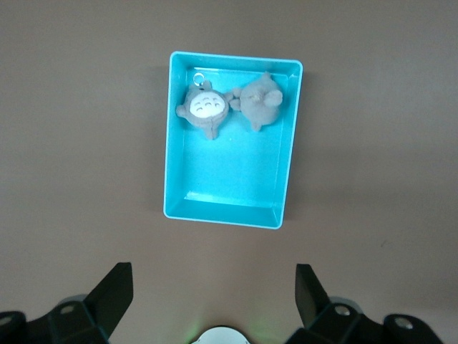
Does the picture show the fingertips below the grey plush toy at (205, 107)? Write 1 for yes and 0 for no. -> 1
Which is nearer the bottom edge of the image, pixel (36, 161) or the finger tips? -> the finger tips
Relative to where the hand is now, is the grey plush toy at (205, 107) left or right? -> left
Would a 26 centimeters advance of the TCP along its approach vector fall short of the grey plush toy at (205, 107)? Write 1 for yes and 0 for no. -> 1
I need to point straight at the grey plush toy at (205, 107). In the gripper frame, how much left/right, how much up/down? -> left by 4.1 centimeters / up by 16.2 centimeters
